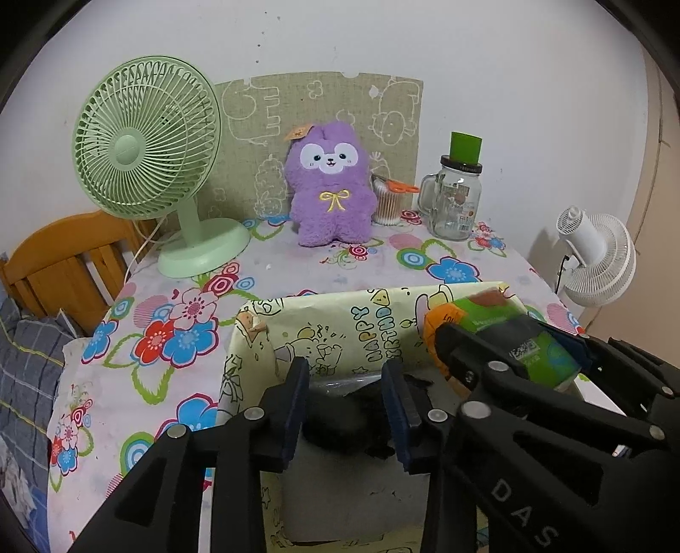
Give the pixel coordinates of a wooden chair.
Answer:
(64, 260)

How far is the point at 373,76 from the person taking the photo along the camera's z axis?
1.115 ft

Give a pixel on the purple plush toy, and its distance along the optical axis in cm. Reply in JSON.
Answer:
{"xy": [327, 183], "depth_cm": 35.6}

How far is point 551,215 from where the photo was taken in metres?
0.57

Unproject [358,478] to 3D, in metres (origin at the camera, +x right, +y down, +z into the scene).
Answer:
(0.011, 0.126, 0.151)

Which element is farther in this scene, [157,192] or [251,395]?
[157,192]

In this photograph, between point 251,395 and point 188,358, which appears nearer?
point 251,395

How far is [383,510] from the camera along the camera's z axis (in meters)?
0.13

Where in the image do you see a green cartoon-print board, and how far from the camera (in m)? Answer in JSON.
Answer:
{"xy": [323, 98], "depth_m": 0.361}

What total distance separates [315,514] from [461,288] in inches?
7.25

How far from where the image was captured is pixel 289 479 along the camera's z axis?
0.15 metres

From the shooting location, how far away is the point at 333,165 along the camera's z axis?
14.02 inches

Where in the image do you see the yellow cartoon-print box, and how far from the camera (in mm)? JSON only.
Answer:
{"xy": [340, 328], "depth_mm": 169}

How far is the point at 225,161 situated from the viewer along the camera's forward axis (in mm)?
405

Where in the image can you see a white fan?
(595, 255)

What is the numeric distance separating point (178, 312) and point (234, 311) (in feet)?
0.27

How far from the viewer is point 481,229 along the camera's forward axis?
0.47 metres

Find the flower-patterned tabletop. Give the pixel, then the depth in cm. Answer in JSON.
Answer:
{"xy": [298, 264], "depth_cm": 36.1}

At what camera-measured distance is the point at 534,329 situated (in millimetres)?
99

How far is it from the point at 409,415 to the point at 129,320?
36.7 cm

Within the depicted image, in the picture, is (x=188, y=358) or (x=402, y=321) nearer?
(x=402, y=321)

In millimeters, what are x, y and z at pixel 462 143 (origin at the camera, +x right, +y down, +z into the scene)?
(185, -236, 323)

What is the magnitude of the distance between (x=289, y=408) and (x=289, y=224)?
1.368 ft
